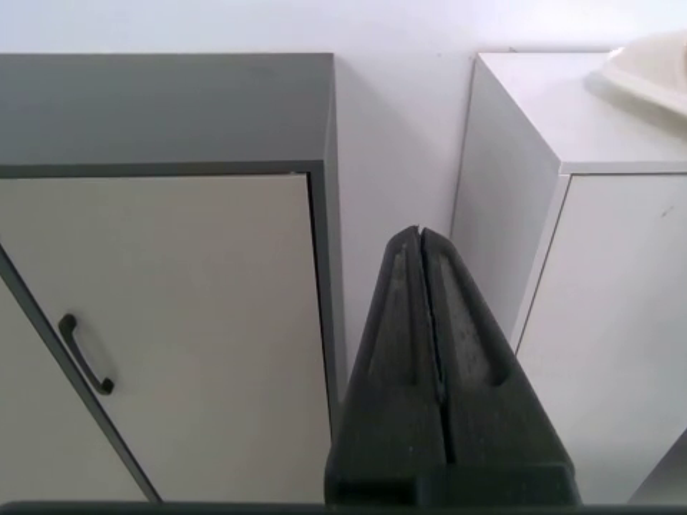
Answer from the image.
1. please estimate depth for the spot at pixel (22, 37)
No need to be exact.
59 centimeters
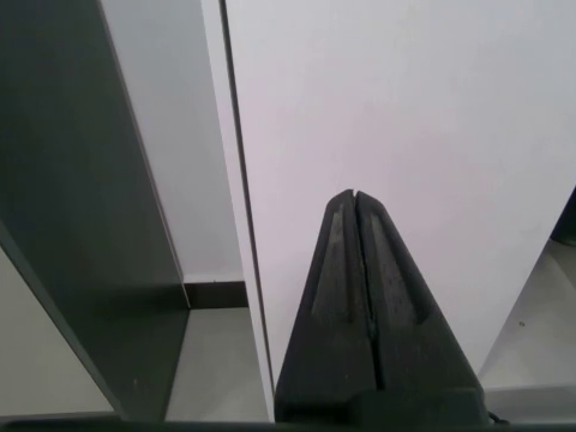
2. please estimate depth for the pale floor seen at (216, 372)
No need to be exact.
66 centimeters
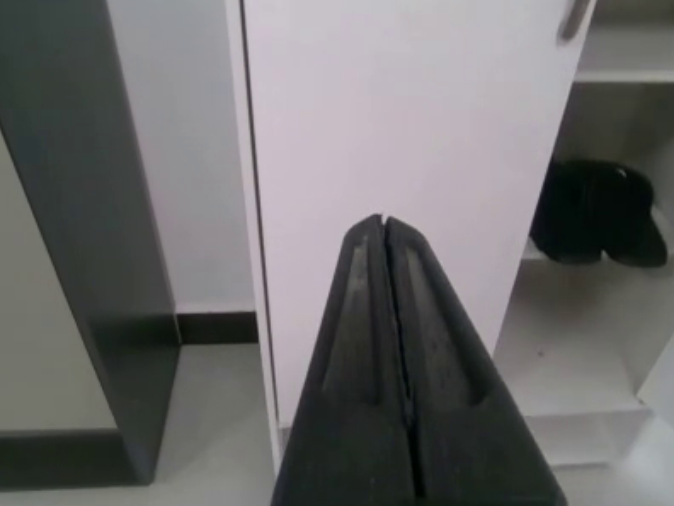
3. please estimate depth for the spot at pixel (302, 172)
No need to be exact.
47 centimeters
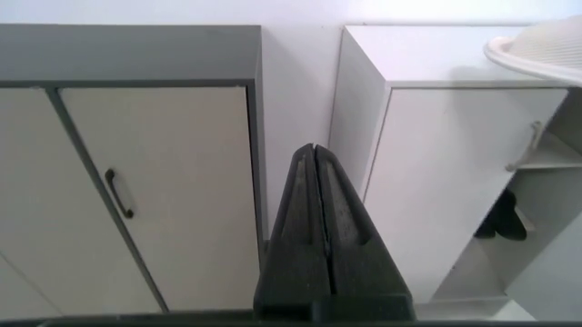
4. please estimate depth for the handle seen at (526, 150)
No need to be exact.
47 centimeters
